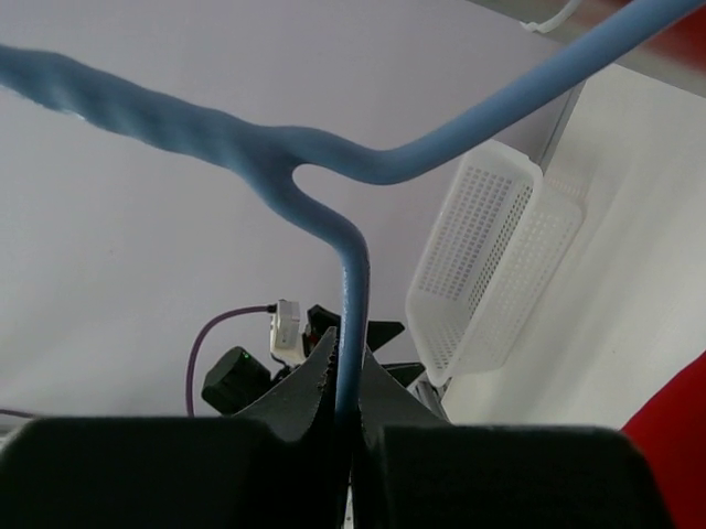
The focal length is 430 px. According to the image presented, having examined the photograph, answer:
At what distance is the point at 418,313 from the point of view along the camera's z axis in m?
0.813

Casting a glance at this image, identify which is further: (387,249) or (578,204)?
(387,249)

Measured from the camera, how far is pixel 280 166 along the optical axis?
0.257 feet

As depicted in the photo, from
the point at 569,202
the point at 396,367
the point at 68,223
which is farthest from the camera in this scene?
the point at 68,223

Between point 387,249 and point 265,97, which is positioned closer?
point 265,97

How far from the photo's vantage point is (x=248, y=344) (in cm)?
84.9

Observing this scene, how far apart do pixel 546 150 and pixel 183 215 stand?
623 millimetres

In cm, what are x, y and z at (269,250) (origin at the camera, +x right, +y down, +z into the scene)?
(-15.0, -3.2, 77.9)

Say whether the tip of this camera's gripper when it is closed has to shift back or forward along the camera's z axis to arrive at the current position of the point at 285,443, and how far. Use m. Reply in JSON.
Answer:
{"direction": "back", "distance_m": 0.109}

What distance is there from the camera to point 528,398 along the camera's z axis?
23.54 inches

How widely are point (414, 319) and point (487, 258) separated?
0.172 m

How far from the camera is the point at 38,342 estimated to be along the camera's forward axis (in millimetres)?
795

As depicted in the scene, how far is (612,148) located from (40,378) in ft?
3.431

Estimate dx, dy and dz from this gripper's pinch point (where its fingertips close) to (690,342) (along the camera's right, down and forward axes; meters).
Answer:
(0.322, 0.050, 0.254)

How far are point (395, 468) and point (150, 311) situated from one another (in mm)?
857

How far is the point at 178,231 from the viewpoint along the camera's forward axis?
74.3cm

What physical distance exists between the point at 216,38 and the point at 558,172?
54.5 cm

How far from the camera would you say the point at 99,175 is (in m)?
0.689

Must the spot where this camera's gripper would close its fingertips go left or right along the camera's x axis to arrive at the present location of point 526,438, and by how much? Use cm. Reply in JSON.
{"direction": "right", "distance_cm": 1.7}

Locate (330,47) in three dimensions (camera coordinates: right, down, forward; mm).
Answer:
(-34, -337, 656)

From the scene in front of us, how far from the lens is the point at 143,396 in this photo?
873 millimetres

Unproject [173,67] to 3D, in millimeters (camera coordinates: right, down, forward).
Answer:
(-268, -300, 641)

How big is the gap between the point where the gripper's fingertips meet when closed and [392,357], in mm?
786

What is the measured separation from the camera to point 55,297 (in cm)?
76.3

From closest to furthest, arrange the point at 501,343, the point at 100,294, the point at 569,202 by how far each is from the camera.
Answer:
the point at 569,202, the point at 501,343, the point at 100,294

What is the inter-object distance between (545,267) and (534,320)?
8.4 centimetres

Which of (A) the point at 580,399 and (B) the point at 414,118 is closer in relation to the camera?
(A) the point at 580,399
